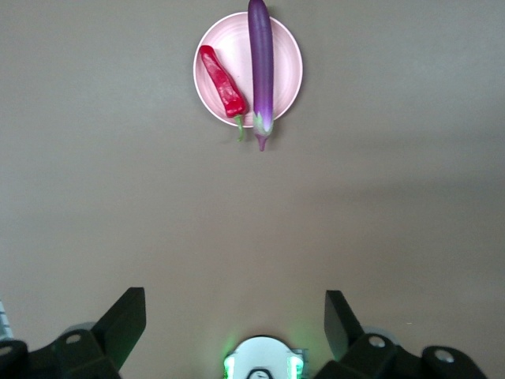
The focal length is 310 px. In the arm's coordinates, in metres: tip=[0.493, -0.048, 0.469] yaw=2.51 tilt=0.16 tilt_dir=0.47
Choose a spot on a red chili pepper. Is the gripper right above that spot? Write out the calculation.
Red chili pepper: pixel (232, 99)
Spot straight below the gripper: (266, 170)
Gap right in the picture ≈ -0.057 m
Gap up in the picture ≈ 0.139 m
Picture right, in the arm's axes = (cos(yaw), sin(yaw)) = (cos(2.51), sin(2.51)) = (-0.807, 0.590)
Picture up, in the arm's axes = (-sin(yaw), cos(yaw)) = (-0.590, -0.807)
Move = gap right × picture right + gap up × picture up = -0.057 × (-0.807, 0.590) + 0.139 × (-0.590, -0.807) = (-0.036, -0.146) m
New position = tip + move = (0.493, -0.048) + (-0.036, -0.146) = (0.457, -0.194) m
Length of the move = √((-0.036)² + (-0.146)²) = 0.150 m
Lined up (within 0.02 m)? 0.150 ≥ 0.02, so no
